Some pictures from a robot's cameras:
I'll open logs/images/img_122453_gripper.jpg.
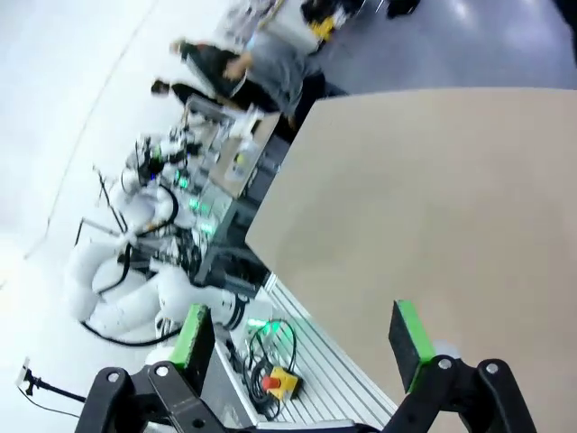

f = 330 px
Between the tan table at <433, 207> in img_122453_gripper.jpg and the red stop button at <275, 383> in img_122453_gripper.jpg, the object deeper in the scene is the red stop button.
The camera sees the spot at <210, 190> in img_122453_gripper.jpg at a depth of 267.9 centimeters.
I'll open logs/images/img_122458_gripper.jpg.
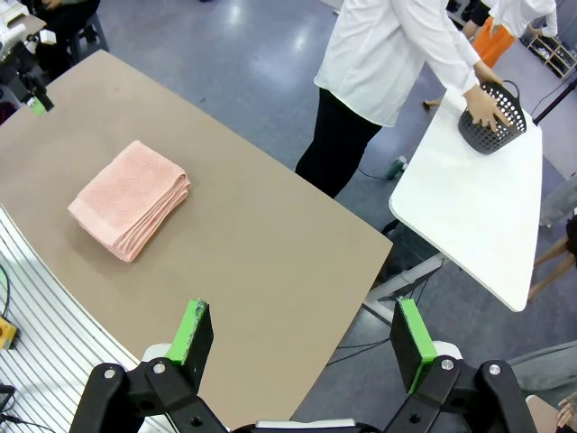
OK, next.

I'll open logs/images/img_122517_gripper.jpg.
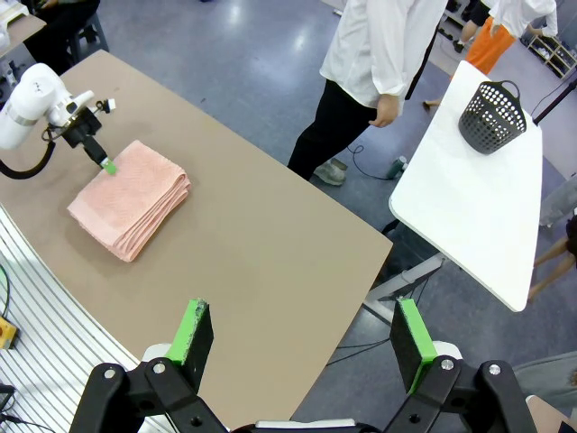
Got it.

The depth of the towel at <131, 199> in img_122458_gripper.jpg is 67.3 centimeters.
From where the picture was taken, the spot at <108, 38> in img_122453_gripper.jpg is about 307.5 centimeters away.
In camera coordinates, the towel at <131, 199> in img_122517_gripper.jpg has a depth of 67.3 centimeters.
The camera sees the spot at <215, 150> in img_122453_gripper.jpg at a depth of 300.0 centimeters.
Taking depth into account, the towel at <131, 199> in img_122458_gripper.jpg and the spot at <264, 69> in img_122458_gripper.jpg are 193.2 centimeters apart.
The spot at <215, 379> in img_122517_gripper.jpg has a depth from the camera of 61.1 centimeters.
